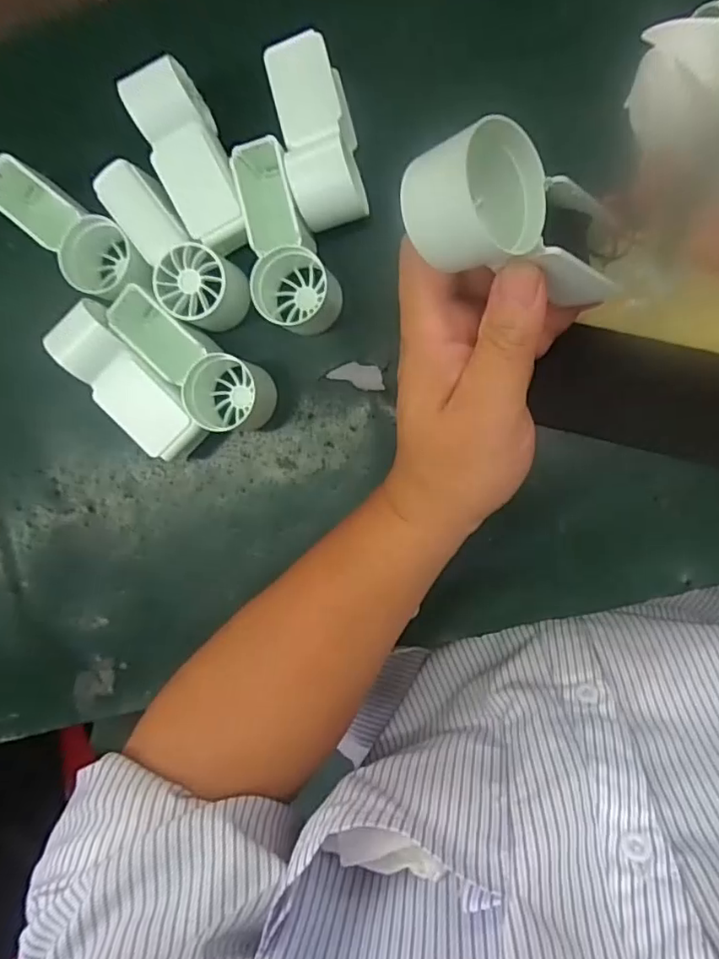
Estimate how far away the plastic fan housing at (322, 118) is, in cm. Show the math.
Edges: (297, 35), (335, 227)
Actual span ≈ 10.1 cm
Span in pixels = √((335 - 297)² + (227 - 35)²) = 196 px
Focal length ≈ 580 px
Distance from the camera = focal length · actual span / span in pixels = 580 · 10.1 / 196 = 29.9 cm
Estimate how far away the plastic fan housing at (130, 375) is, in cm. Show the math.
Edges: (64, 316), (193, 449)
Actual span ≈ 10.1 cm
Span in pixels = √((193 - 64)² + (449 - 316)²) = 185 px
Distance from the camera = focal length · actual span / span in pixels = 580 · 10.1 / 185 = 31.7 cm
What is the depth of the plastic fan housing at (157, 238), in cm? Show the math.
Edges: (95, 177), (236, 326)
Actual span ≈ 11.0 cm
Span in pixels = √((236 - 95)² + (326 - 177)²) = 205 px
Distance from the camera = focal length · actual span / span in pixels = 580 · 11.0 / 205 = 31.1 cm
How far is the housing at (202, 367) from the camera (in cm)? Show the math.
Edges: (106, 311), (268, 421)
Actual span ≈ 10.7 cm
Span in pixels = √((268 - 106)² + (421 - 311)²) = 196 px
Distance from the camera = focal length · actual span / span in pixels = 580 · 10.7 / 196 = 31.7 cm
